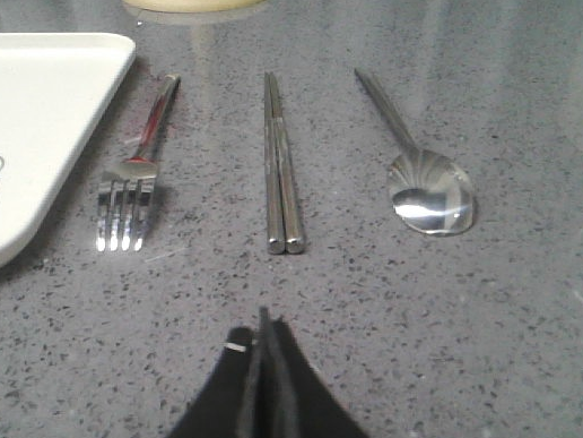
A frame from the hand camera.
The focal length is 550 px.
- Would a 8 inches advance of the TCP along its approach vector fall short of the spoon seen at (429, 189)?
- no
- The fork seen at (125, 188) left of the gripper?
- yes
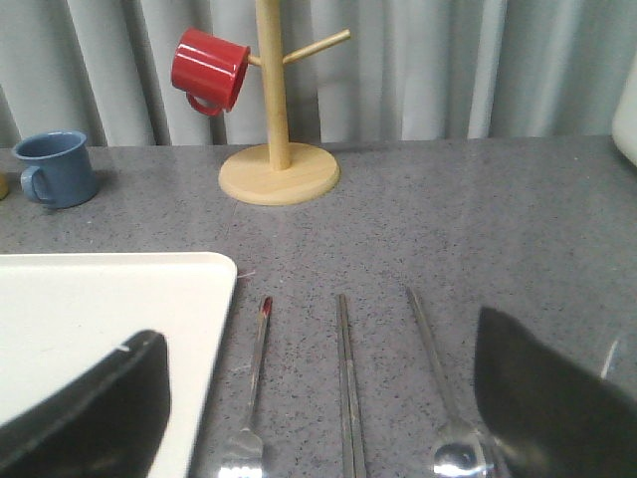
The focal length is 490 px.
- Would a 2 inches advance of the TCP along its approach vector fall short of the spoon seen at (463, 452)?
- yes
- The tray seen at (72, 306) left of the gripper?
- yes
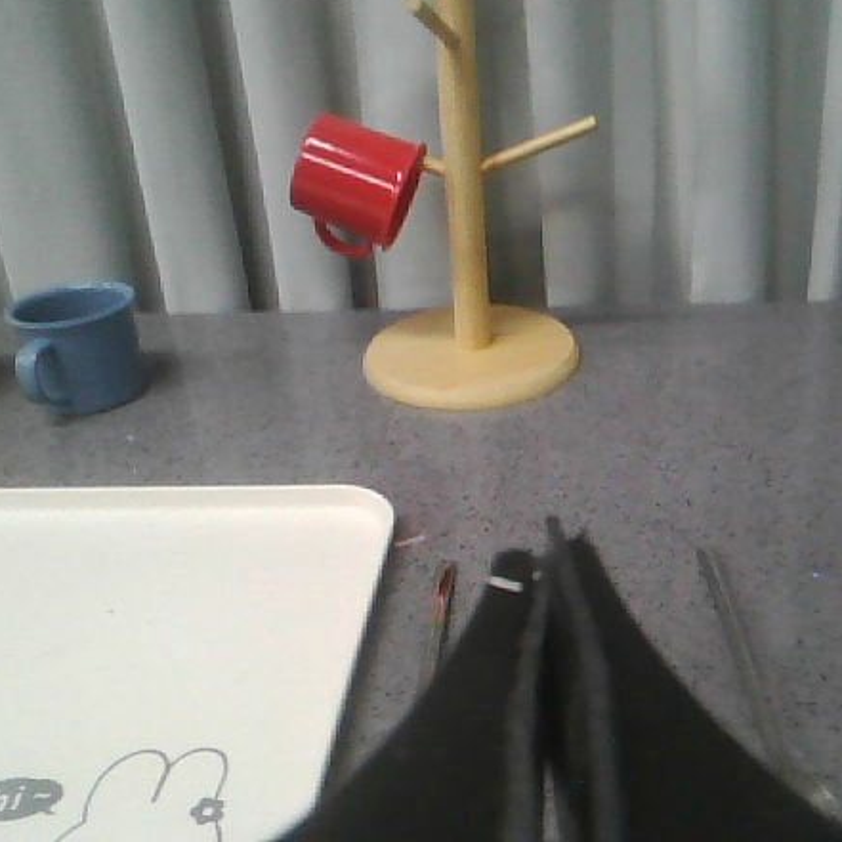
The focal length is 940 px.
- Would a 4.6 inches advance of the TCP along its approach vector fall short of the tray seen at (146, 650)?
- yes
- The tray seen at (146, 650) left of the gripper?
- yes
